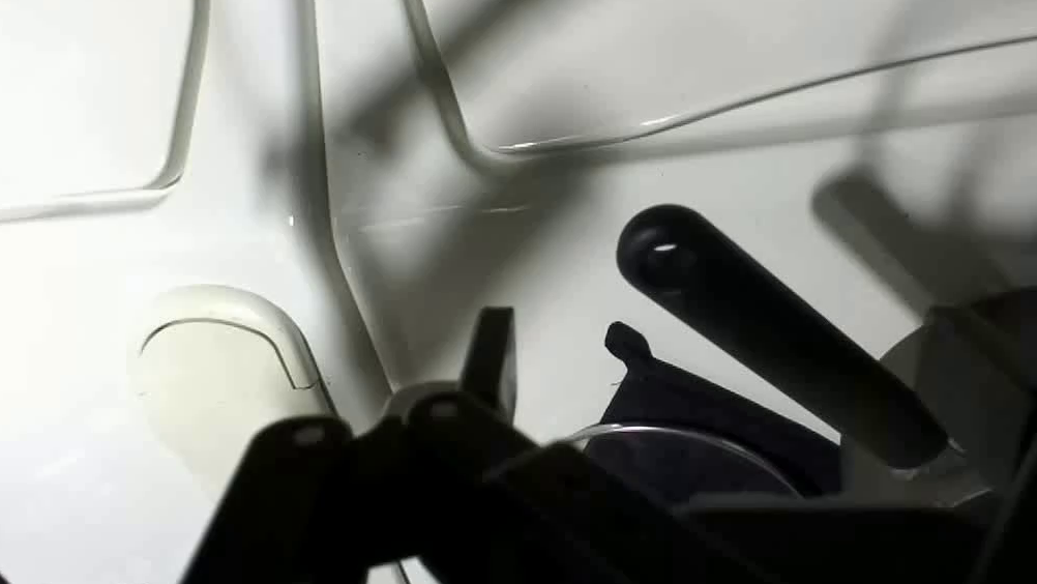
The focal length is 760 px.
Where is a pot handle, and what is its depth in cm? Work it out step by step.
Position in the image: (769, 332)
Endpoints: (757, 375), (810, 305)
Apparent span = √((810 − 757)² + (375 − 305)²) = 88 px
True span ≈ 2.7 cm
Depth = focal length × true span / apparent span = 760 × 2.7 / 88 = 23.3 cm
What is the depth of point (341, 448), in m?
0.105
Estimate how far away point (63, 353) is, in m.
0.491
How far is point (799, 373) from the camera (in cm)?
23.4
